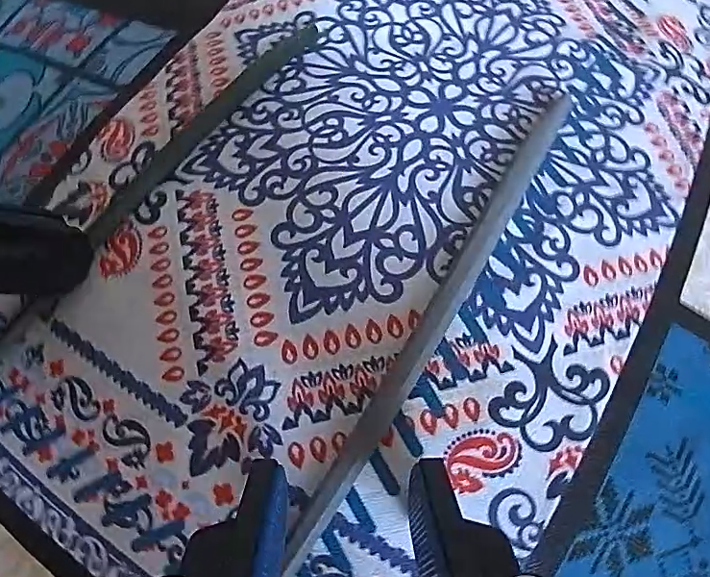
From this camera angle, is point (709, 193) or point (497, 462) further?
point (709, 193)

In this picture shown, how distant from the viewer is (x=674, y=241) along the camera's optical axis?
146mm

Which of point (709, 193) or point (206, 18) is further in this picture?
point (206, 18)

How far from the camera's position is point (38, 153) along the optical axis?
176mm

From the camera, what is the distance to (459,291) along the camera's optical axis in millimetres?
143

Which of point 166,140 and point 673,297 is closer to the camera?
point 673,297

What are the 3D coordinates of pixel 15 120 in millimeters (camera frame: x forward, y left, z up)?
(185, 122, 63)

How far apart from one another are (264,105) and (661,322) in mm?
128

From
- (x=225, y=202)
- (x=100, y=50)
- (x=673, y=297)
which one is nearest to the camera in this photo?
(x=673, y=297)

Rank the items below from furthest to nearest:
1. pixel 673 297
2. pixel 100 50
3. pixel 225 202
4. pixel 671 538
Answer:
pixel 100 50 → pixel 225 202 → pixel 673 297 → pixel 671 538

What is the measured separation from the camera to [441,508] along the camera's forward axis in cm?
9.8

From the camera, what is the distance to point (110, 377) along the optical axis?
0.142 m

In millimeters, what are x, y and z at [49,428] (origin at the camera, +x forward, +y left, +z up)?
(137, 80, -35)

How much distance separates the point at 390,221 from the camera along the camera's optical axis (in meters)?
0.154

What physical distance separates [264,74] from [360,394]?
0.351 feet

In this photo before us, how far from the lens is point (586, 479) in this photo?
0.123m

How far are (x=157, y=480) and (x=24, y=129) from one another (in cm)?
13.5

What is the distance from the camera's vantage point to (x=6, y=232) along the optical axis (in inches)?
4.86

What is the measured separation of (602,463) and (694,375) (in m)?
0.034

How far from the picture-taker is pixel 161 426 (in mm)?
136

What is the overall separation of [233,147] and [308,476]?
3.76 inches

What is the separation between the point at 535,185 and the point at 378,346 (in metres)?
0.063

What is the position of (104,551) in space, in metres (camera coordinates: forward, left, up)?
(0.124, 0.061, -0.062)
